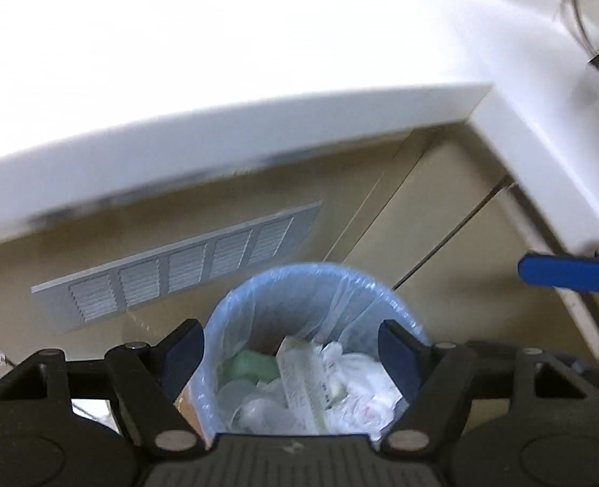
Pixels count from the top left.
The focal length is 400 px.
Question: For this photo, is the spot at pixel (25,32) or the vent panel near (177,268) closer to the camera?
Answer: spot at pixel (25,32)

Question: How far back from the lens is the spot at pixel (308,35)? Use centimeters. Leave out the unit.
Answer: 19.5

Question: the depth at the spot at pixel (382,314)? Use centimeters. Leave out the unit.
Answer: 41.9

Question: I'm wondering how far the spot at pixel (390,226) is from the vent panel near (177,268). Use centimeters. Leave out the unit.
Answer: 22.3

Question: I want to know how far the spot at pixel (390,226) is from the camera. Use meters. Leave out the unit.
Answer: 0.406

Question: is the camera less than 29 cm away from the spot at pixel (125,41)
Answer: Yes

